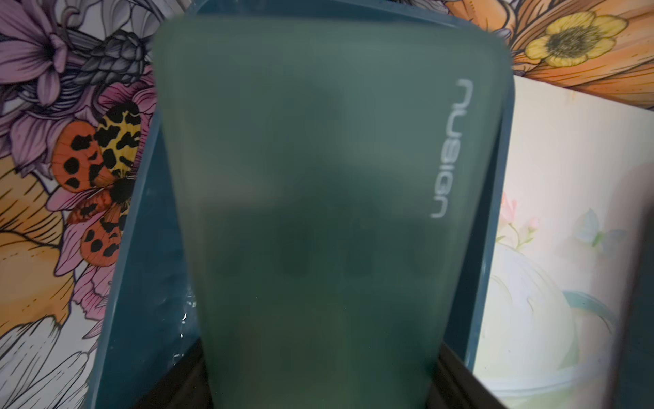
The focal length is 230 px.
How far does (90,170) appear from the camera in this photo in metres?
0.197

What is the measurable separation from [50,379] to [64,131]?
208 millimetres

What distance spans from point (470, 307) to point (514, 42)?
22.2 cm

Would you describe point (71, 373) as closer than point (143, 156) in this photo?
No

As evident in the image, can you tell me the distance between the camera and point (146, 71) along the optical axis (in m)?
0.227

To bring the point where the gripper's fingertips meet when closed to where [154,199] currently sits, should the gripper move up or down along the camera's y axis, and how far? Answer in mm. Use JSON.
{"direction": "up", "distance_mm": 49}

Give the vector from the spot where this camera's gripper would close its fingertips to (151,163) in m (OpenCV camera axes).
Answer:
(-0.121, -0.074, 0.070)

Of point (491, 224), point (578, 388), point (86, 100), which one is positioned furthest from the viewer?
point (578, 388)

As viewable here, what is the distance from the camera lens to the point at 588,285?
0.221 metres

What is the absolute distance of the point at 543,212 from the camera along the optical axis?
0.226 meters

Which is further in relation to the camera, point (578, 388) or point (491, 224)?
point (578, 388)

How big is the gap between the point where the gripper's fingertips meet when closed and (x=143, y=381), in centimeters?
20.0

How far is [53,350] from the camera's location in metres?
0.200

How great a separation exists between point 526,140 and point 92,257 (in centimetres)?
43.6

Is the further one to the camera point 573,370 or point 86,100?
point 573,370

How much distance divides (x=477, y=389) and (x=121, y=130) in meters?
0.296

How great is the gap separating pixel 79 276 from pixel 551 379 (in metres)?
0.448

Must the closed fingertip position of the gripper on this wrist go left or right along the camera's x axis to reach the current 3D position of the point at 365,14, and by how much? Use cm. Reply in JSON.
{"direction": "right", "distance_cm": 3.3}

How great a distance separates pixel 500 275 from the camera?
0.734 feet

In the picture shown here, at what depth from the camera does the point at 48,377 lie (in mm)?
202

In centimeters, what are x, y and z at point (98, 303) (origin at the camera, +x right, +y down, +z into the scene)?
(-22.6, 10.2, 23.4)

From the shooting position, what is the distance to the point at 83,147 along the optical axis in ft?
0.617

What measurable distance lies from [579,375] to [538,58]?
28.4cm

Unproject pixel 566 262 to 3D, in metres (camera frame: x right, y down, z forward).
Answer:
(0.240, 0.059, 0.223)

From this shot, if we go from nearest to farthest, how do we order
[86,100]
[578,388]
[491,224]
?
[491,224], [86,100], [578,388]

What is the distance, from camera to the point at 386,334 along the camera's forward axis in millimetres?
68

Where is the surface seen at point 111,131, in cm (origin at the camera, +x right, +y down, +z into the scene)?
(-18.9, -5.7, 20.8)
